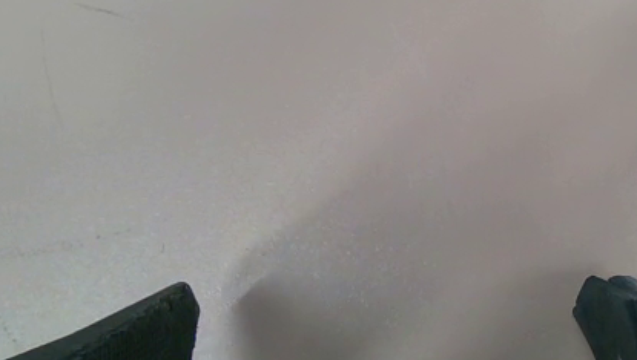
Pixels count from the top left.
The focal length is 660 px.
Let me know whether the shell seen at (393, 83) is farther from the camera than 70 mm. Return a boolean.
true
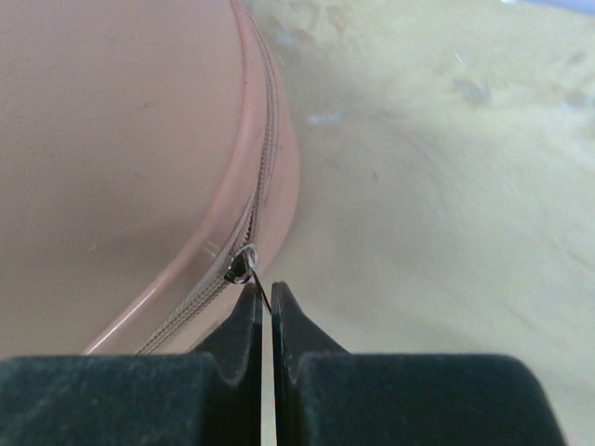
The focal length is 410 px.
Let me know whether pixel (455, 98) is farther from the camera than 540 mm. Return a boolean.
false
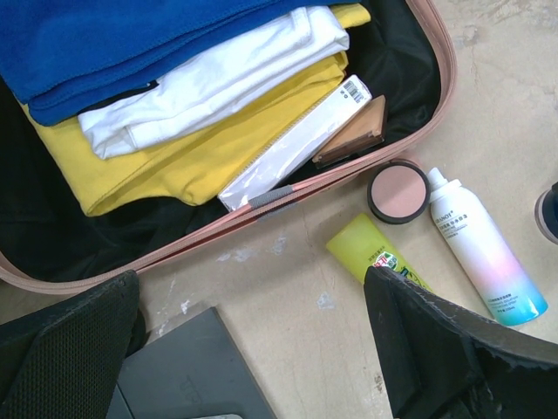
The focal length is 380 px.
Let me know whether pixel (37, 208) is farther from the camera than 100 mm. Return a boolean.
true
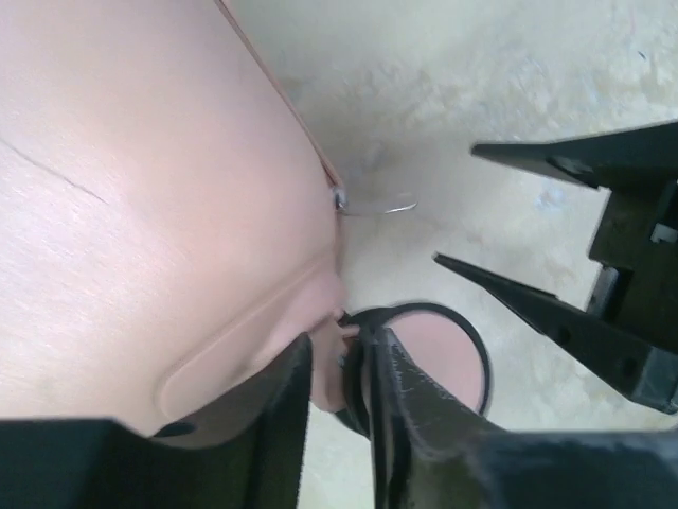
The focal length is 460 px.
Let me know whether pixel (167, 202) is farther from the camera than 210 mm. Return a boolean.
false
